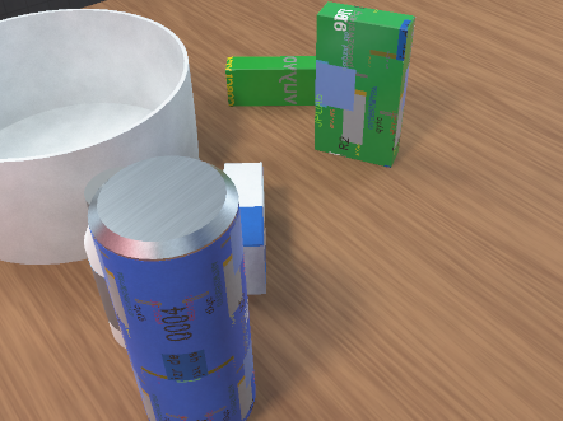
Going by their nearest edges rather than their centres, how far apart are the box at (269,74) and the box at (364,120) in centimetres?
3.9
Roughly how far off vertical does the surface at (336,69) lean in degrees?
0
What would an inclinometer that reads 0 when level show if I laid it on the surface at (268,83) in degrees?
90
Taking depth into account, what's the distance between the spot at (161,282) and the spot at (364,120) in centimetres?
24.4
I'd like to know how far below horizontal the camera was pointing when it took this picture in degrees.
43
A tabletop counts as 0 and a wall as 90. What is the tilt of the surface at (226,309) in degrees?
90
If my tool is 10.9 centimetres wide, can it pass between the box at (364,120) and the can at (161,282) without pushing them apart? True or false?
true
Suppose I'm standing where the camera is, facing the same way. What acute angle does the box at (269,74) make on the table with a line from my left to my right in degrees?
0
